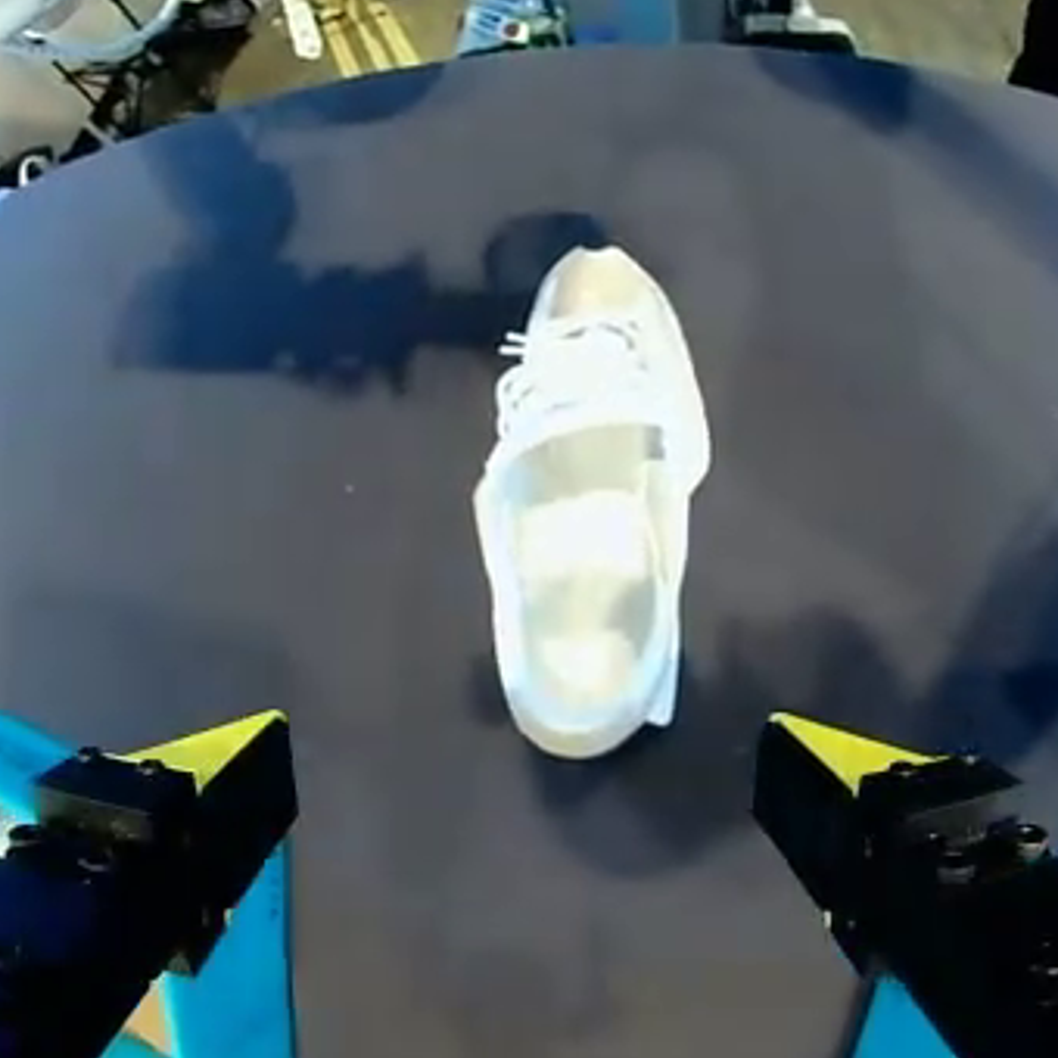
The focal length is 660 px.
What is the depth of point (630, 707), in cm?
27.6
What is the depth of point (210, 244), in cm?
51.5
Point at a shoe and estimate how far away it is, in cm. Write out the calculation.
Pixel: (583, 521)
Edge pixels: (478, 486), (690, 517)
Apparent size = √((690 - 478)² + (517 - 486)²) = 214 px
True size ≈ 10.1 cm
Distance from the camera = focal length · true size / apparent size = 660 · 10.1 / 214 = 31.1 cm
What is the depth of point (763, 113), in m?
0.44
